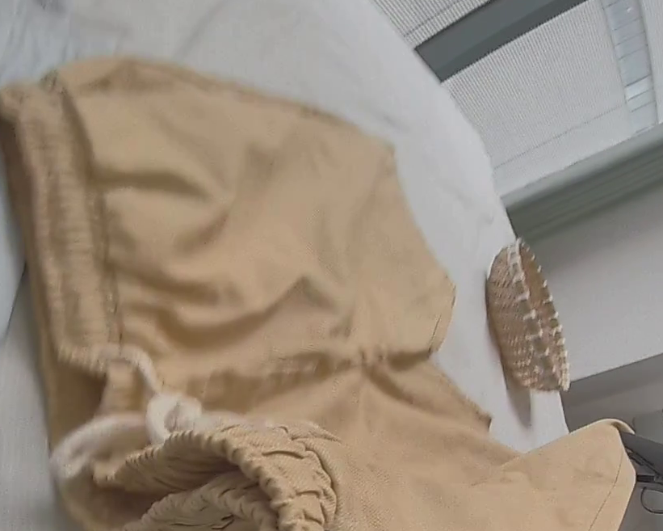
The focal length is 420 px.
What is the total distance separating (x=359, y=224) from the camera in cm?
39.4

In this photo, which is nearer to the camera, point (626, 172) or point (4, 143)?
point (4, 143)

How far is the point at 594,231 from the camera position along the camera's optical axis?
6.319ft

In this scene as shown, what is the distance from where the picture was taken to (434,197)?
664 mm

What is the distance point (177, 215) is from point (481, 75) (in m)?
1.538

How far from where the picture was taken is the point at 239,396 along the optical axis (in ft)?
0.671

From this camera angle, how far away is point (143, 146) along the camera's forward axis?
0.625 ft

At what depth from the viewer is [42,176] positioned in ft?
0.472

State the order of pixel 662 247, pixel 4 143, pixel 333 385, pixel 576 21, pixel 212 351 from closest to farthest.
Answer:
pixel 4 143 → pixel 212 351 → pixel 333 385 → pixel 576 21 → pixel 662 247

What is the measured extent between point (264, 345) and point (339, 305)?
80mm

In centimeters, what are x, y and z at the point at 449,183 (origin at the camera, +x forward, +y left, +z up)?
(79.2, -22.5, 15.8)

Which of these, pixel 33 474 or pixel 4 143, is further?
pixel 4 143

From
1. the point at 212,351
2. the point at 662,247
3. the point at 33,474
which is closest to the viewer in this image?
the point at 33,474

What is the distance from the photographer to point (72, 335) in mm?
139

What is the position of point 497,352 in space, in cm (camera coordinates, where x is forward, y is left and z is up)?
(63.3, -26.5, -13.3)

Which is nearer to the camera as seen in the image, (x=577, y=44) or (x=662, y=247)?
(x=577, y=44)

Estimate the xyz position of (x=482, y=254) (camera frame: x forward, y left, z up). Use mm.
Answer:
(797, -292, 26)

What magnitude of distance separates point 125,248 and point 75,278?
0.99 inches

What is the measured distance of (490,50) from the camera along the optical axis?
4.370ft

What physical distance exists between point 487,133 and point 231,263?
1.699 m

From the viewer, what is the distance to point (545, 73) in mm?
1441

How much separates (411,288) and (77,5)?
1.244ft

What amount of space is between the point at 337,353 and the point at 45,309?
0.181 meters
